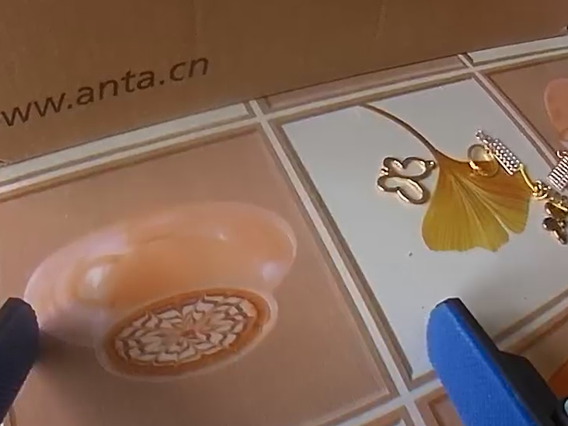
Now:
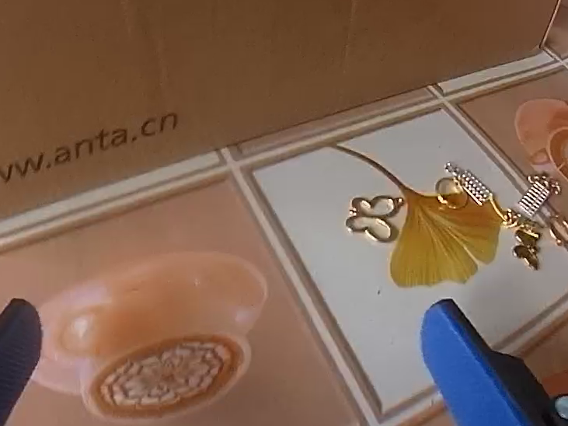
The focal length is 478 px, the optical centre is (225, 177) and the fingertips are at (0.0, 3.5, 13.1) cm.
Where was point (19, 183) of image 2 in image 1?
[37, 124]
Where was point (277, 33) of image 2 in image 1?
out of view
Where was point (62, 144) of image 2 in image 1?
[86, 84]
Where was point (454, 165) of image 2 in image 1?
[485, 133]
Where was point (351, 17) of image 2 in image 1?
out of view
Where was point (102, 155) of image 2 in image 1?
[127, 98]
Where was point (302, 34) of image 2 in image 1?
out of view
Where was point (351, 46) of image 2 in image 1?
[387, 7]
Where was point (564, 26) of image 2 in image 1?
out of view
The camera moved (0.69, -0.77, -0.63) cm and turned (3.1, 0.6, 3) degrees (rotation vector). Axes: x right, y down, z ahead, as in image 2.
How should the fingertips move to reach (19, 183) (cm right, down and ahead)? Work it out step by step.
Same point in image 1: (37, 124)
Lens distortion: too large to triangulate
Depth by eye ~ 14.4 cm
Right of the camera ~ -6.7 cm
Down from the camera ~ 0.2 cm
Offset = (right, down, depth) - fingertips = (-6.7, 0.2, 14.4) - (0.0, 3.5, 13.1) = (-6.7, -3.3, 1.3) cm
Would the fingertips close on that exact spot? no
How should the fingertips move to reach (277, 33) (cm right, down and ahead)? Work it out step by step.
Same point in image 1: out of view, so can't triangulate
Depth by eye ~ 14.1 cm
Right of the camera ~ 1.6 cm
Down from the camera ~ -4.4 cm
Offset = (right, down, depth) - fingertips = (1.6, -4.4, 14.1) - (0.0, 3.5, 13.1) = (1.6, -7.9, 1.0) cm
Would the fingertips close on that exact spot? no
